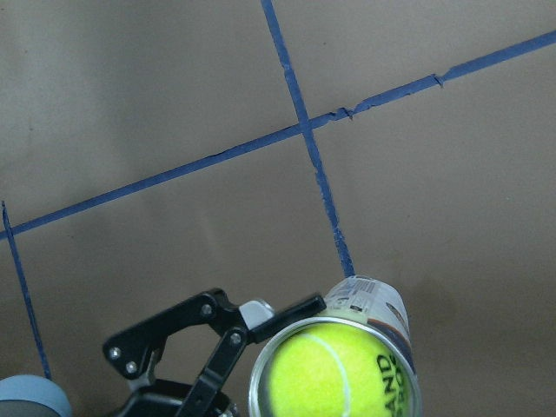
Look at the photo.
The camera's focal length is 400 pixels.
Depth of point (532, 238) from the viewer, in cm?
Around 34.7 centimeters.
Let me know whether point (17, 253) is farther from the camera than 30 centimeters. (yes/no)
yes
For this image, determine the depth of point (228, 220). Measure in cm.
About 42.3 centimeters from the camera.
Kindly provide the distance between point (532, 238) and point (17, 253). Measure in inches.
Approximately 22.4 inches.
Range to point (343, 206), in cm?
I'd estimate 38.9 centimeters.
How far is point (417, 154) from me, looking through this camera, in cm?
Maybe 36.8 centimeters.
